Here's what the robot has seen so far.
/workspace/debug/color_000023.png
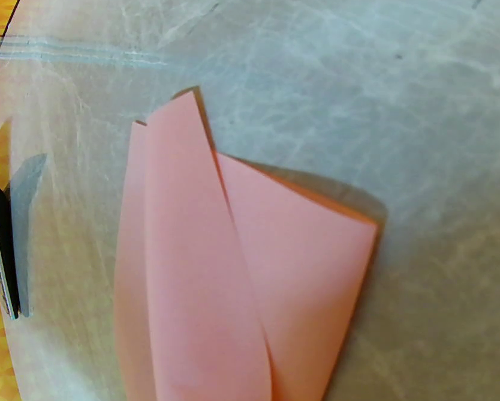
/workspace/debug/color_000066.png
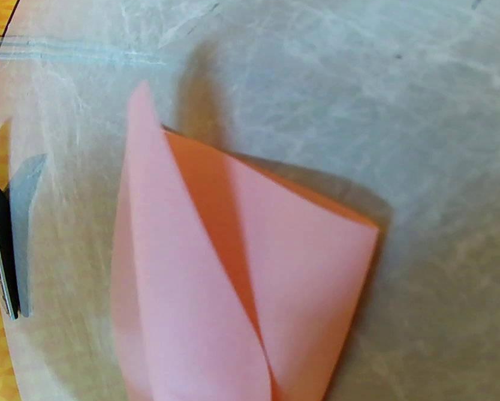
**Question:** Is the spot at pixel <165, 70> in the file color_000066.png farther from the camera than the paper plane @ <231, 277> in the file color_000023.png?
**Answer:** Yes.

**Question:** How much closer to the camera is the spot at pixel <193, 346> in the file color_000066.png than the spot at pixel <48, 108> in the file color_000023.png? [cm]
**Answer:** 12.3

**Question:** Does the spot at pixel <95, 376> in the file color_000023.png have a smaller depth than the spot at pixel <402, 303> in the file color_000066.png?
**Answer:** No.

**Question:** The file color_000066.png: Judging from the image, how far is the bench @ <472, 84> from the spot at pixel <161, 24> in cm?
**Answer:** 10.2

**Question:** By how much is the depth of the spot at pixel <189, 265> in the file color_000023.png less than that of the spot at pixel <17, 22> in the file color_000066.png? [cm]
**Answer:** 28.7

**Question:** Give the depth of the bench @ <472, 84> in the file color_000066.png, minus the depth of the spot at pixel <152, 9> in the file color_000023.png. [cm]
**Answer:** -7.3

